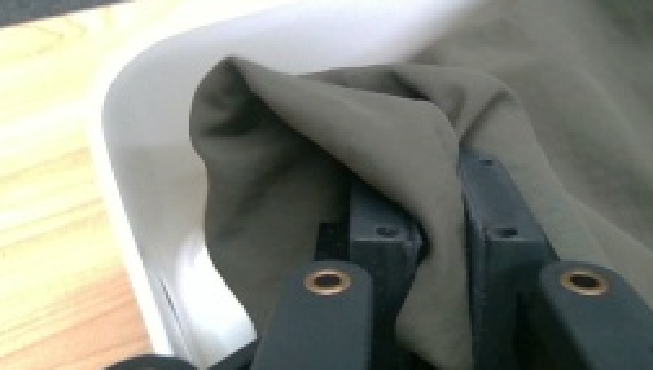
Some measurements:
1. The point at column 361, row 166 — depth? Give it in mm. No need to be exact. Write numbers in words.
Ninety-four millimetres.
2. Can you tell me which is farther away, the point at column 646, row 223 or the point at column 374, row 107?
The point at column 646, row 223.
3. Which is nearest the camera out of the point at column 335, row 324 and the point at column 415, row 226?
The point at column 335, row 324.
